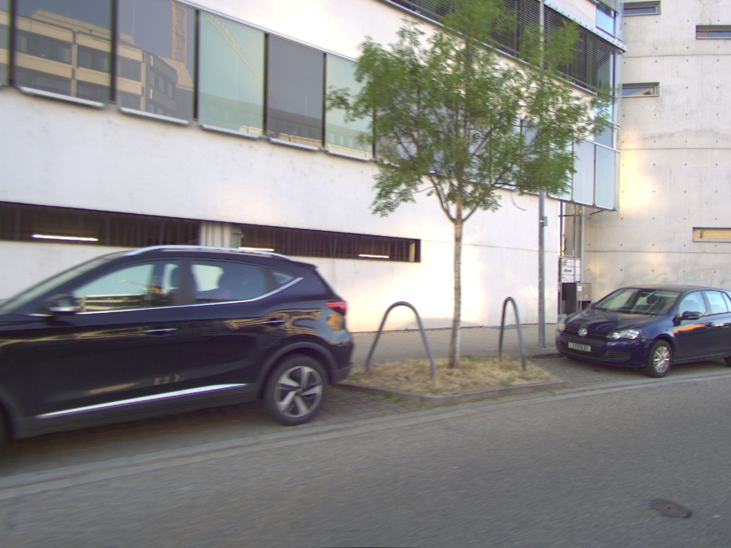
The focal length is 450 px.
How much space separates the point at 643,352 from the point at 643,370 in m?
0.31

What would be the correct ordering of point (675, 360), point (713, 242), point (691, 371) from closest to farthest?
point (691, 371), point (675, 360), point (713, 242)

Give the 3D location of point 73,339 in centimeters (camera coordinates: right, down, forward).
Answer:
(-214, 46, 333)

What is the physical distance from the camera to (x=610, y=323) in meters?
7.39

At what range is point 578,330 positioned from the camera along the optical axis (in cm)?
764

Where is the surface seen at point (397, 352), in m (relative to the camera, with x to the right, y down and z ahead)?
(0.55, 1.29, 7.65)

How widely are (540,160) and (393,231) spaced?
246 inches

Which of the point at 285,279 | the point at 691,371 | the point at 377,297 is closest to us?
the point at 285,279

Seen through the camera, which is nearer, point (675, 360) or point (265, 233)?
point (675, 360)

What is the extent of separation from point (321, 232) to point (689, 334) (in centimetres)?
796

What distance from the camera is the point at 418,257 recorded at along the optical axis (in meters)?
11.9

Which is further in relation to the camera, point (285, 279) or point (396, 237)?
point (396, 237)

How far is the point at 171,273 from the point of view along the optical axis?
394cm

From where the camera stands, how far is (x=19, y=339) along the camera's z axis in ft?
10.4

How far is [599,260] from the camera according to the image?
18286mm

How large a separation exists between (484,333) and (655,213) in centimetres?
1218

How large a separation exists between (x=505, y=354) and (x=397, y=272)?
425 centimetres

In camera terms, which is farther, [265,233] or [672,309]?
[265,233]

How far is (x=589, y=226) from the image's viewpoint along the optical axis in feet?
60.2

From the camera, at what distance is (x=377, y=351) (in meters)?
7.70

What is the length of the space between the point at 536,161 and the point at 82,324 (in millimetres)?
5247

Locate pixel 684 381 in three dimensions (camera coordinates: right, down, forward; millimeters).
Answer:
(4806, 1554, 6701)

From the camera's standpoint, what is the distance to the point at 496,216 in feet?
44.6
